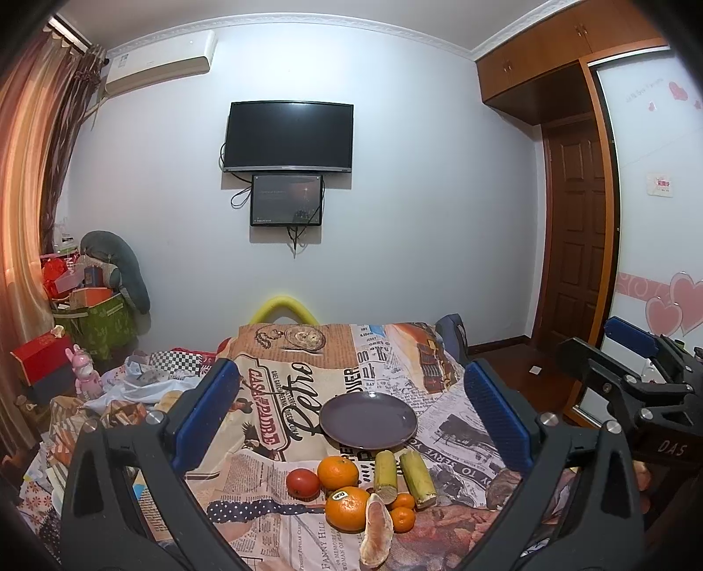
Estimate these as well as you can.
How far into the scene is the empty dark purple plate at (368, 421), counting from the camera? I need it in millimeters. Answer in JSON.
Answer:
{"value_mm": 495}
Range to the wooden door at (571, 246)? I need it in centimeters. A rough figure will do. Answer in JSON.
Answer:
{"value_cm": 162}
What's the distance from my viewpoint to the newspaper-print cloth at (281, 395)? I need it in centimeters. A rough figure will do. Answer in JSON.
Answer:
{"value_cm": 57}
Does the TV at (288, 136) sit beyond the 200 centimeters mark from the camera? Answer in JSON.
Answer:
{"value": false}
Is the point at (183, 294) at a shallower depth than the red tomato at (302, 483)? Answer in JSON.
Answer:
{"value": false}
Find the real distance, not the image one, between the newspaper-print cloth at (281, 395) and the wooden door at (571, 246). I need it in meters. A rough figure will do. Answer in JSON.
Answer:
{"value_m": 2.25}
